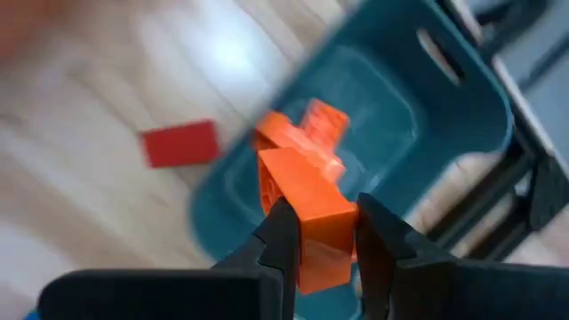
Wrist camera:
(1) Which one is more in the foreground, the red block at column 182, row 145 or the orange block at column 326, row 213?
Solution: The orange block, it seems.
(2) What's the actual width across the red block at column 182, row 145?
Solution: 30 mm wide.
